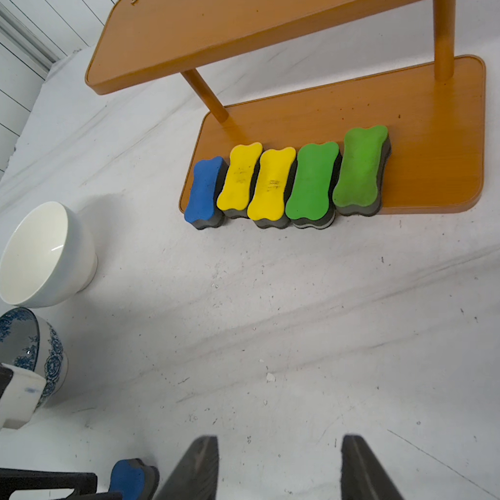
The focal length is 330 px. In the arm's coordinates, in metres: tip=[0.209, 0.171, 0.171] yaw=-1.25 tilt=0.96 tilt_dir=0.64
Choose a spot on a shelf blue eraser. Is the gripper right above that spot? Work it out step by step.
Shelf blue eraser: at (204, 190)
Spot straight below the gripper: (372, 438)
Offset right in the image ≈ -0.139 m
Offset up in the image ≈ 0.212 m
Image right, in the arm's axes = (cos(yaw), sin(yaw)) = (cos(-1.25), sin(-1.25)) = (0.315, -0.949)
Image up, in the arm's axes = (-sin(yaw), cos(yaw)) = (0.949, 0.315)
Move = offset right · image right + offset up · image up = -0.139 · (0.315, -0.949) + 0.212 · (0.949, 0.315) = (0.157, 0.199) m
New position = tip + move = (0.209, 0.171) + (0.157, 0.199) = (0.366, 0.370) m
Distance to move = √(0.157² + 0.199²) = 0.253 m
Lined up (within 0.02 m)? 0.253 ≥ 0.02, so no
